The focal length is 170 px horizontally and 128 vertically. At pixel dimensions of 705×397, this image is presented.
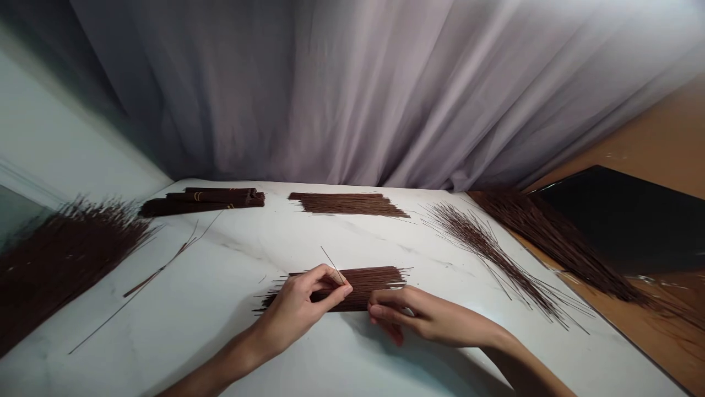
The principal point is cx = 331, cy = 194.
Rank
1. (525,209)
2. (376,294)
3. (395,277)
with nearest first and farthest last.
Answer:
1. (376,294)
2. (395,277)
3. (525,209)

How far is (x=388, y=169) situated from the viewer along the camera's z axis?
0.594 metres

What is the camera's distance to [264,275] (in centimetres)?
32.3

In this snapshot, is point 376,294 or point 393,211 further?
point 393,211

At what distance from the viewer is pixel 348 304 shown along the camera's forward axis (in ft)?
0.981

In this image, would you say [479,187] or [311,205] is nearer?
[311,205]

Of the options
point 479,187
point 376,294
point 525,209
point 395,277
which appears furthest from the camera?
point 479,187

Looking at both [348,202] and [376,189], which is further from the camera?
[376,189]

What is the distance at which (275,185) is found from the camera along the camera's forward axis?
598 mm

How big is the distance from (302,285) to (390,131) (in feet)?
1.559

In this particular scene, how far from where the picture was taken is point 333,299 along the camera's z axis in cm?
22.3

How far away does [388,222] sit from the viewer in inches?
18.02

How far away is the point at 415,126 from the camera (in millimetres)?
468

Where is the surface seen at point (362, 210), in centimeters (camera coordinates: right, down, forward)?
(9.1, 6.2, 50.6)

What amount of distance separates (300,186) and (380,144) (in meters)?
0.312

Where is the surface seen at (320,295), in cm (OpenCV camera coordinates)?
(-1.7, 20.5, 26.3)

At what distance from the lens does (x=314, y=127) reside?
0.432m

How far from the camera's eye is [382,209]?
1.670 ft

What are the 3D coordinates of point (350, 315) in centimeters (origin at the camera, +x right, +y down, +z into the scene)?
(3.0, 25.7, 27.6)

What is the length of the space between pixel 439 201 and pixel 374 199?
21.6cm

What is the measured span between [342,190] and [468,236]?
37.8cm

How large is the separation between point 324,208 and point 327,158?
0.203 metres

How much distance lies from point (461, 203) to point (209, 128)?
30.76 inches
